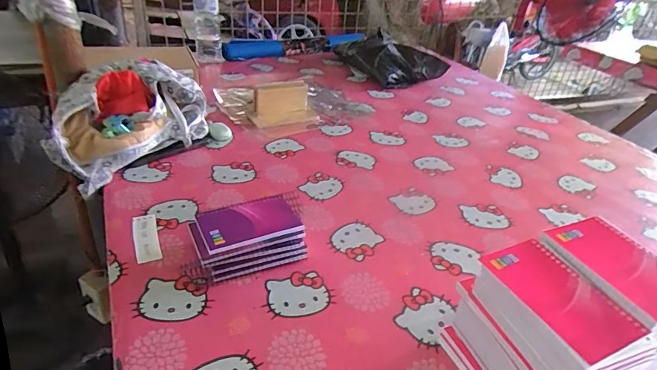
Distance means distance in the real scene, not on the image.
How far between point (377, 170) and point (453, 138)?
0.259 m

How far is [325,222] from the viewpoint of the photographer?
676 millimetres

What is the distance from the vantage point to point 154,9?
6.046 feet

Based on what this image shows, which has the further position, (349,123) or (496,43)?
(496,43)

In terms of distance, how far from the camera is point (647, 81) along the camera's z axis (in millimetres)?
1822

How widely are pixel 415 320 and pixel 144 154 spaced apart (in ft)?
1.830

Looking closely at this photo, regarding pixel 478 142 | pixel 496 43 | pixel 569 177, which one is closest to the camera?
pixel 569 177

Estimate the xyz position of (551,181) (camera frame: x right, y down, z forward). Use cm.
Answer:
(45.8, -0.7, 85.8)

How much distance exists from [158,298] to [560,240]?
18.58 inches

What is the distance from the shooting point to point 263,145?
2.878 ft

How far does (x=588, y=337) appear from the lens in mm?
349

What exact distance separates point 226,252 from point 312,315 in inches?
5.27

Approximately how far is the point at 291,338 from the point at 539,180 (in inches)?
24.70

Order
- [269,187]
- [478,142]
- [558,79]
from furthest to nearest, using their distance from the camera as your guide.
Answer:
[558,79]
[478,142]
[269,187]

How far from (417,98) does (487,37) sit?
2.919 ft

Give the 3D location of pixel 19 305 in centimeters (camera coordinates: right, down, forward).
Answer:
(-104.0, 40.6, 142.0)

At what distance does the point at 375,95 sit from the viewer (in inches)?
46.87

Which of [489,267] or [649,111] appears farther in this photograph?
[649,111]

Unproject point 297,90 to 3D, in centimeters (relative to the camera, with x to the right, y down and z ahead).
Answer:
(-7.1, -21.8, 96.7)

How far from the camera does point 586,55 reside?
2.114 m

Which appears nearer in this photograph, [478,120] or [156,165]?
[156,165]

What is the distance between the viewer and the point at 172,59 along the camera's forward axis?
1.077 m

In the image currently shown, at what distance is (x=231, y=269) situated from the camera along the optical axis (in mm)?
549
